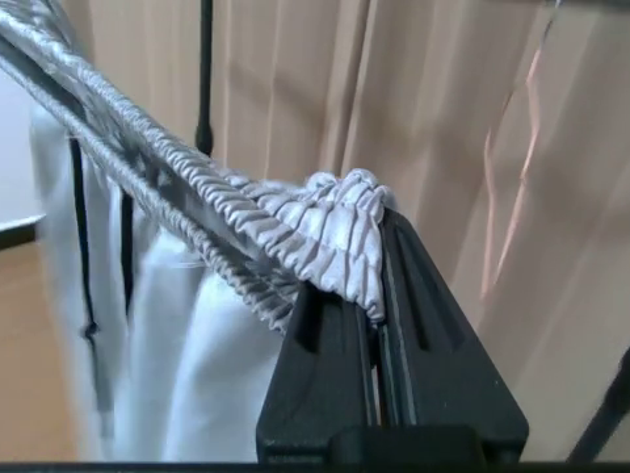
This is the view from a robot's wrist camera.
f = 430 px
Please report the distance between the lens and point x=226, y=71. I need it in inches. 36.7
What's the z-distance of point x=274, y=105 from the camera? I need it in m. 0.846
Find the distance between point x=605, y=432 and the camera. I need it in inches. 16.8
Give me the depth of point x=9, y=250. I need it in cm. 177.8
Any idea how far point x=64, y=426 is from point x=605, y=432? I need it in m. 1.190
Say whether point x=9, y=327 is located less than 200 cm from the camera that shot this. yes
